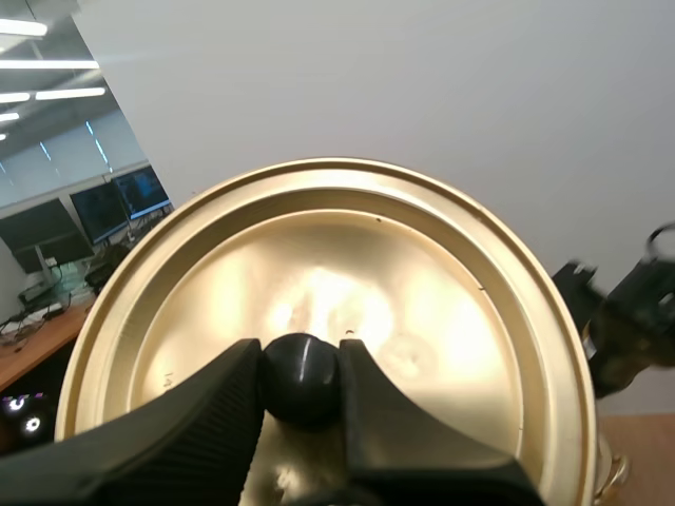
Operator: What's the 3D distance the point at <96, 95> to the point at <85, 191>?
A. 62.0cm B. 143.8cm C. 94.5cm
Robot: B
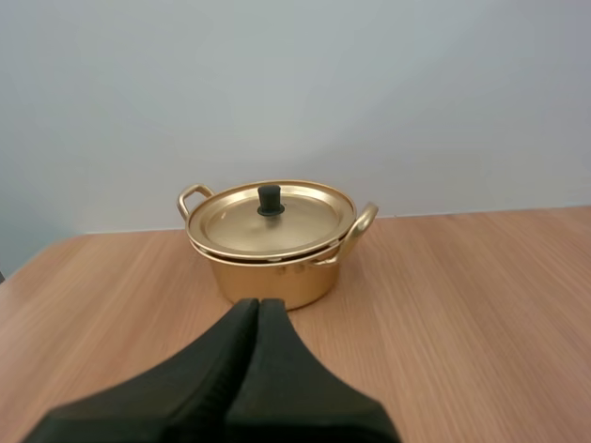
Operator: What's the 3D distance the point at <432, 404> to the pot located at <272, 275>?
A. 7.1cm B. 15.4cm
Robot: B
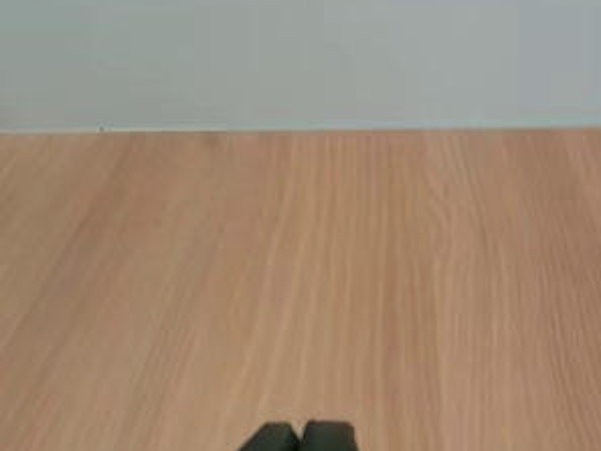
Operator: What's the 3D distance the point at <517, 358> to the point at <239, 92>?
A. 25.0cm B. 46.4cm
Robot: A
